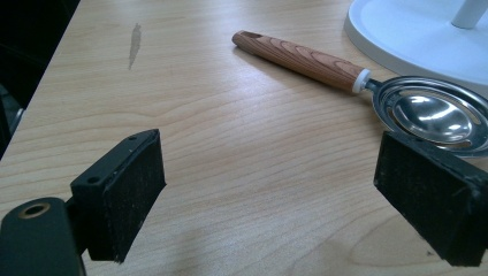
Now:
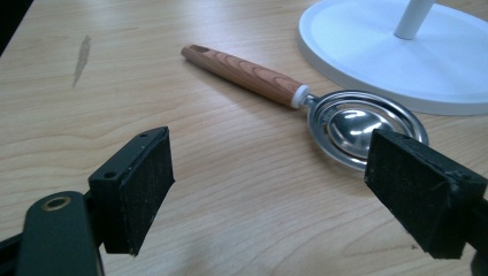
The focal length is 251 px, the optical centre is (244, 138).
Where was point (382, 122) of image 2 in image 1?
[452, 109]
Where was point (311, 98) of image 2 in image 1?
[373, 83]
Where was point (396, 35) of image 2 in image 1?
[454, 24]
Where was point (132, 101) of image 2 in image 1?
[188, 83]
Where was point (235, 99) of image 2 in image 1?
[290, 84]
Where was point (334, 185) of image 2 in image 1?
hidden
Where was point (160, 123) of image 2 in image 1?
[217, 105]
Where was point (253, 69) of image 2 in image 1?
[311, 54]
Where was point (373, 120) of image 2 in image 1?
[441, 106]
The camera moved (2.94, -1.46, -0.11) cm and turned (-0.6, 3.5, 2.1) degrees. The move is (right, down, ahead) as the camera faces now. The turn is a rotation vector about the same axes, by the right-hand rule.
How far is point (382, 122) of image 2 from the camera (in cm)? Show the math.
Match in image 1: (452, 109)
Lens distortion: small
Without the rotation = (452, 109) rotated by (0.6, -3.5, -2.1) degrees = (426, 101)
Shift in x = 426 - 382 = 44 px
Pixels from centre = 426 - 244 = 182 px
Depth = (focal length * move right - pixels from centre * move ahead) / shift = (251 * 2.94 - 182 * (-0.11)) / 44 = (737.94 - (-20.02)) / 44 = 757.96 / 44 = 17.2 cm
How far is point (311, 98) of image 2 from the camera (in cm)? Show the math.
Match in image 1: (373, 83)
Lens distortion: small
Without the rotation = (373, 83) rotated by (0.6, -3.5, -2.1) degrees = (352, 78)
Shift in x = 352 - 311 = 41 px
Pixels from centre = 352 - 244 = 108 px
Depth = (focal length * move right - pixels from centre * move ahead) / shift = (251 * 2.94 - 108 * (-0.11)) / 41 = (737.94 - (-11.88)) / 41 = 749.82 / 41 = 18.3 cm
